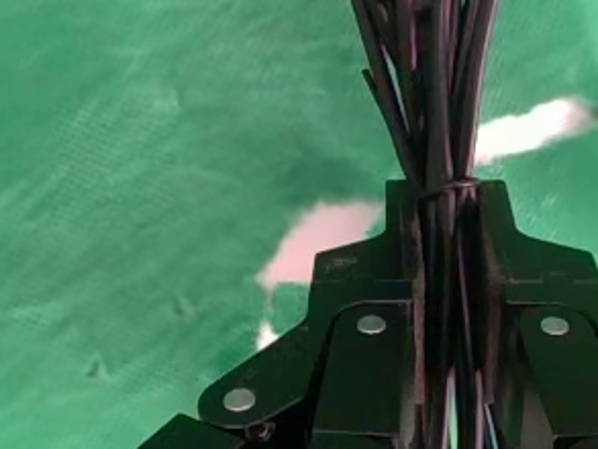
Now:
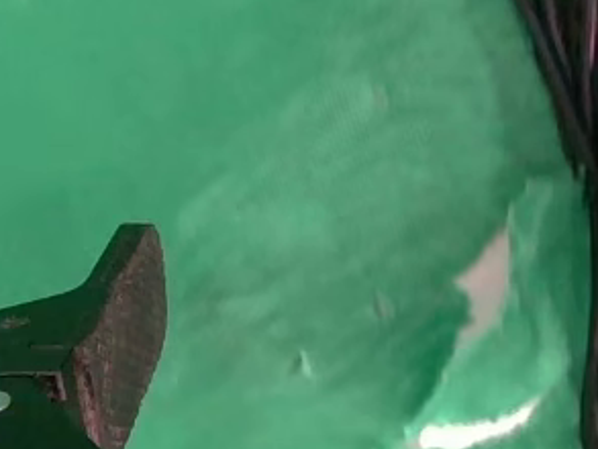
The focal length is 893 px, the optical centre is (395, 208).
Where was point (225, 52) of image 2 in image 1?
[8, 60]
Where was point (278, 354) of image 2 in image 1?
[76, 358]
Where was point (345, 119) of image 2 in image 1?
[136, 123]
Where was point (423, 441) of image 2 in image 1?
hidden
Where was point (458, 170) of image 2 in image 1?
[252, 170]
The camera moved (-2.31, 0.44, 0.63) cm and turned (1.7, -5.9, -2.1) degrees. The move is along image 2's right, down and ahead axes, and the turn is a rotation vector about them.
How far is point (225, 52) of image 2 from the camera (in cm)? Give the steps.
Same point in image 1: (8, 60)
Lens distortion: small
Without the rotation = (8, 60) rotated by (-1.7, 5.9, 2.1) degrees = (119, 80)
Parallax in x = 119 - 225 = -106 px
Pixels from centre = 119 - 395 = -276 px
Depth = (focal length · move right - pixels from centre · move ahead) / parallax = (893 · (-2.31) - (-276) · 0.63) / (-106) = (-2062.83 - (-173.88)) / (-106) = -1888.95 / (-106) = 17.8 cm
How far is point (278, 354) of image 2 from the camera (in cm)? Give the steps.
Same point in image 1: (76, 358)
Lens distortion: small
Without the rotation = (76, 358) rotated by (-1.7, 5.9, 2.1) degrees = (169, 370)
Parallax in x = 169 - 278 = -109 px
Pixels from centre = 169 - 395 = -226 px
Depth = (focal length · move right - pixels from centre · move ahead) / parallax = (893 · (-2.31) - (-226) · 0.63) / (-109) = (-2062.83 - (-142.38)) / (-109) = -1920.45 / (-109) = 17.6 cm
